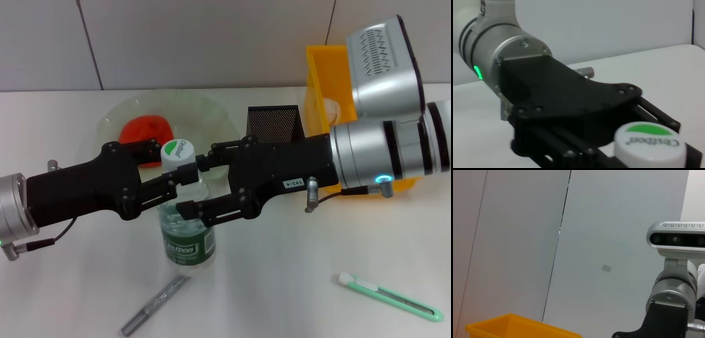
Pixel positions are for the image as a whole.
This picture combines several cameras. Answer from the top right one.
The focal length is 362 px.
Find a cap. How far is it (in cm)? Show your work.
Pixel: (650, 144)
Opposite edges: (616, 156), (685, 156)
Apparent span = 685 - 616 = 69 px
True span ~ 2.8 cm
Distance = focal length * true span / apparent span = 362 * 2.8 / 69 = 14.7 cm
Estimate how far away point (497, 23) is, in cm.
30.0
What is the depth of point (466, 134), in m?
0.588
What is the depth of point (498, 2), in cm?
29.8
